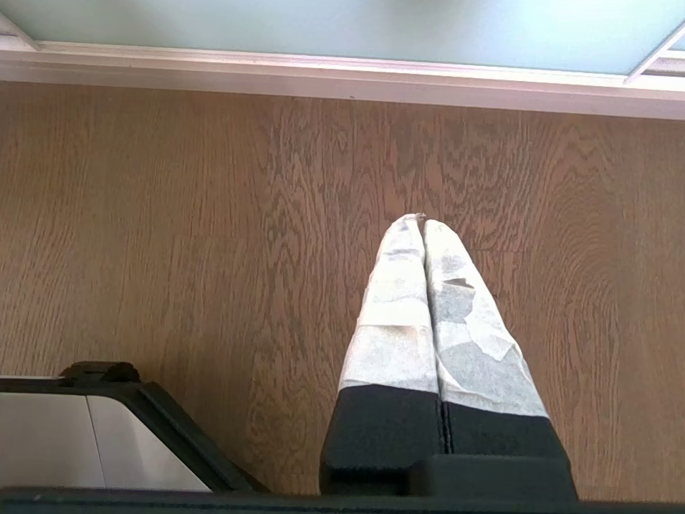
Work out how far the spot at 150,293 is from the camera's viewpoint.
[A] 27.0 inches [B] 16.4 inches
A

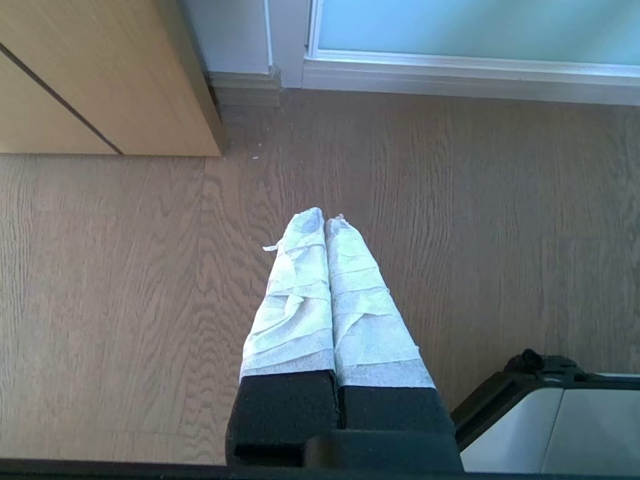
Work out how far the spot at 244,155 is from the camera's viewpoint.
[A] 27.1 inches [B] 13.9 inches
A

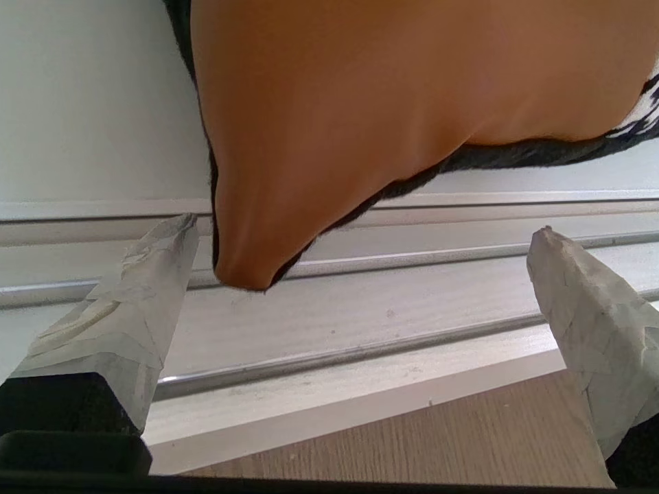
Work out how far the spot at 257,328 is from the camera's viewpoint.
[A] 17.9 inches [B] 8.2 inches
B

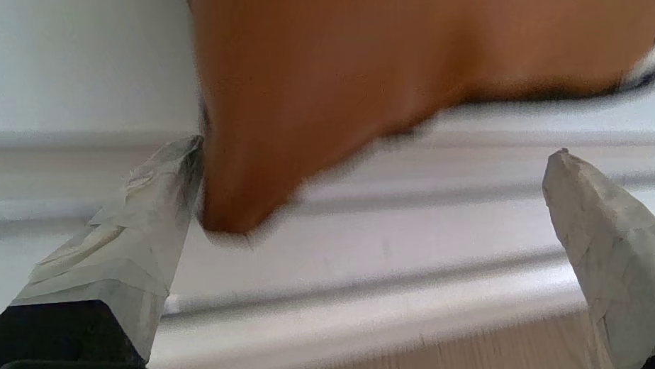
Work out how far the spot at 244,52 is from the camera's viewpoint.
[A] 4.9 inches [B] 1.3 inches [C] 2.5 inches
A

